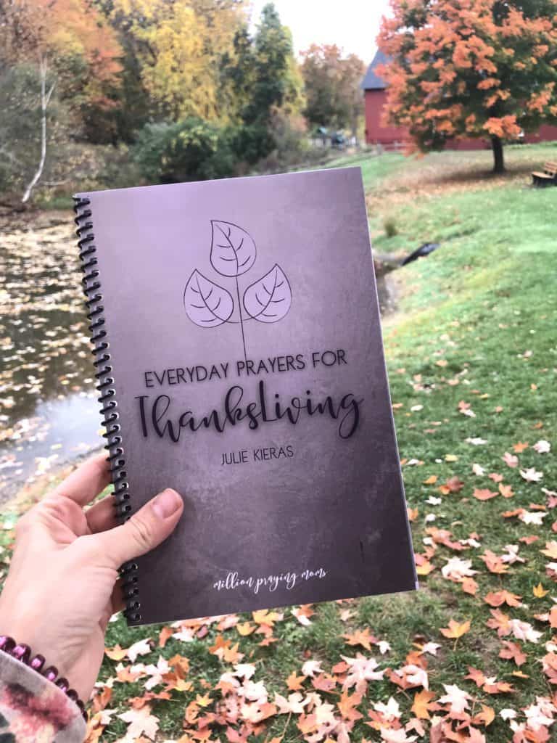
<question>Test: the spiral-bound book seen at 246,391 width greater than 6 cm?</question>
<answer>Yes</answer>
<question>Checking: how far is the spiral-bound book seen at 246,391 from my camera right now?</question>
<answer>47 cm</answer>
<question>how far apart the spiral-bound book seen at 246,391 and the black spiral binding seen at 106,390</question>
<answer>7 cm</answer>
<question>What's your best estimate of how long the spiral-bound book seen at 246,391 is?</question>
<answer>22 cm</answer>
